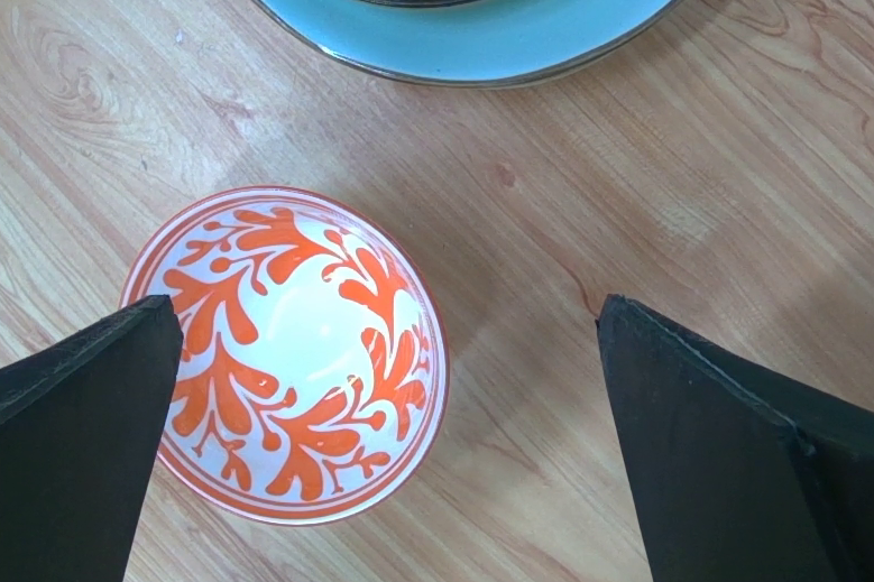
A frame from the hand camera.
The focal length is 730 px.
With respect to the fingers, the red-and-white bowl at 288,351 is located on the left.
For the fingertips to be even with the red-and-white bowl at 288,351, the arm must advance 6.2 cm.
